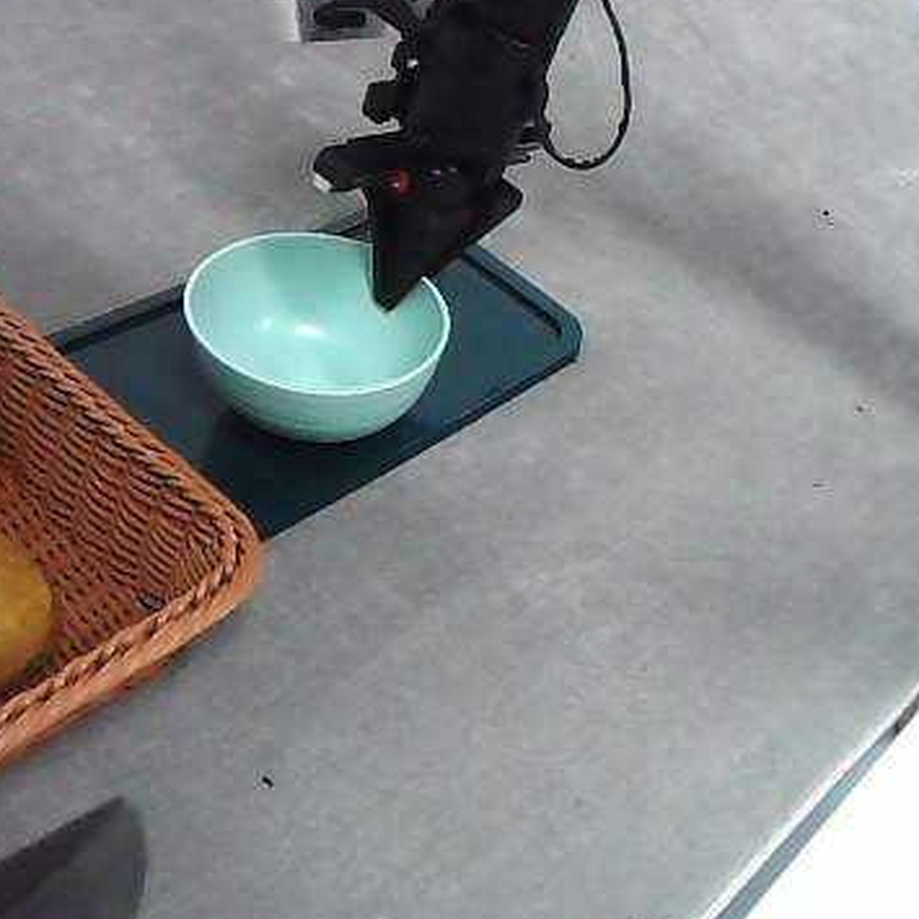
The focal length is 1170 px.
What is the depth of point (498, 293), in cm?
67.6
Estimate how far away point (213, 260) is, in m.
0.551
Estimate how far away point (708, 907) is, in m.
0.454
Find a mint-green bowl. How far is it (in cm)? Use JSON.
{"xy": [301, 353], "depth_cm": 59.9}
